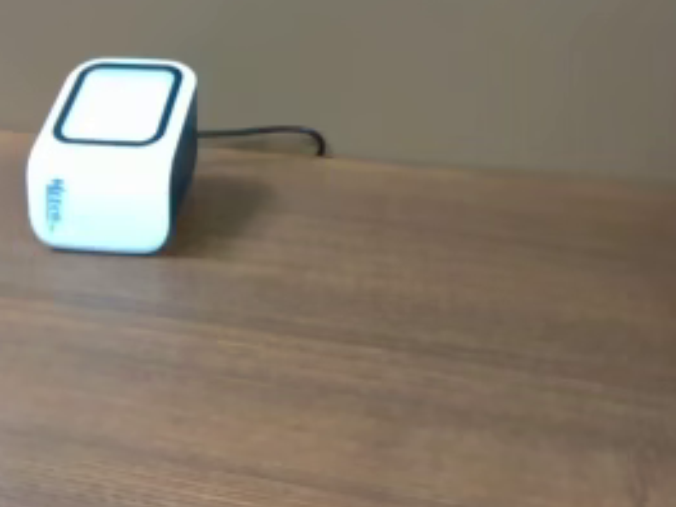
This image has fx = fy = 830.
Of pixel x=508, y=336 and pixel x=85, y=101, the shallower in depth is pixel x=508, y=336.
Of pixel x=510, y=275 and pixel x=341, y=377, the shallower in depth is pixel x=341, y=377.
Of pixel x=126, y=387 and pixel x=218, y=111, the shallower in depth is pixel x=126, y=387.
